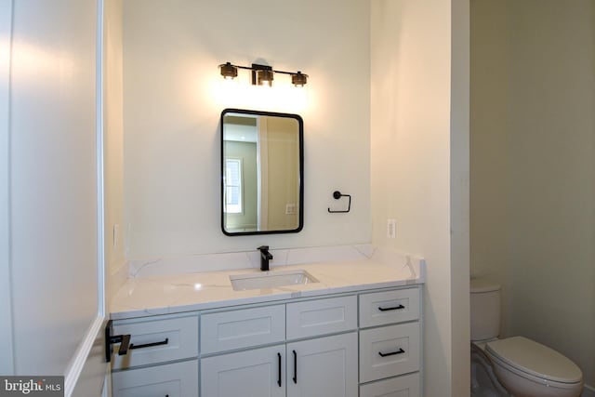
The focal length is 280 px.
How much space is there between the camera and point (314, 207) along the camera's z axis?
2.02m

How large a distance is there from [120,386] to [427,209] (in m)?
1.67

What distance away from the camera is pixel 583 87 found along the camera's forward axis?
1932 mm

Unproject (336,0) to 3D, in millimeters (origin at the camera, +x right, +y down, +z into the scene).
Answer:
(281, -1443, 2068)

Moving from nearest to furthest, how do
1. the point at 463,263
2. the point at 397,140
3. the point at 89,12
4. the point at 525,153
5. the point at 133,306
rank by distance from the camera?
the point at 89,12, the point at 133,306, the point at 463,263, the point at 397,140, the point at 525,153

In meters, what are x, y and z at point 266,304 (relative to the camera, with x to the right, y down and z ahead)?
(-0.15, 0.51, 1.36)

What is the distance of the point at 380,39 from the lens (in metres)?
2.03

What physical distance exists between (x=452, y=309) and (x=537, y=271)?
4.20 ft

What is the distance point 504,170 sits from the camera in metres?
2.34

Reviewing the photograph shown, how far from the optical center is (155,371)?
1.20 meters

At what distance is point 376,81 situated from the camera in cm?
207

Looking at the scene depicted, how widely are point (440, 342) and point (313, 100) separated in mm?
1673

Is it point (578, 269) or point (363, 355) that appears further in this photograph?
point (578, 269)

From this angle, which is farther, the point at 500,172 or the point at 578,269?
the point at 500,172

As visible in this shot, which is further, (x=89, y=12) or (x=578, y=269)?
(x=578, y=269)

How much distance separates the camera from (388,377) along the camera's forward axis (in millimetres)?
1566

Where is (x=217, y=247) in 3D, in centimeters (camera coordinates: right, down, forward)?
(-51, 31, 180)

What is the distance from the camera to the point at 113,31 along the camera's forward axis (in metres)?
1.42

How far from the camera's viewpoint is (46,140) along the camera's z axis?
45cm

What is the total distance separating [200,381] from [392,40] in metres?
2.24

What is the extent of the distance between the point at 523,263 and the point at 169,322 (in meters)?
2.58

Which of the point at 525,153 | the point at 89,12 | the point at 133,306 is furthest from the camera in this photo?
the point at 525,153

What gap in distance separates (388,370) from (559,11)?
274 centimetres
